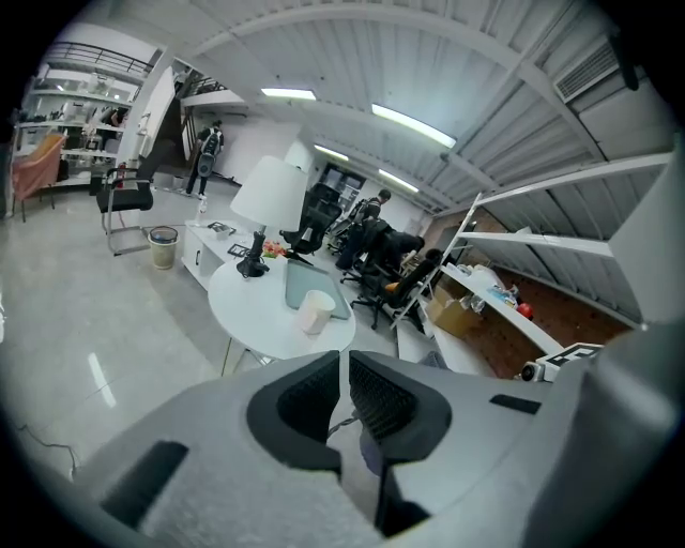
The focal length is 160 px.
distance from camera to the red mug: Not found
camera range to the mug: 38 cm
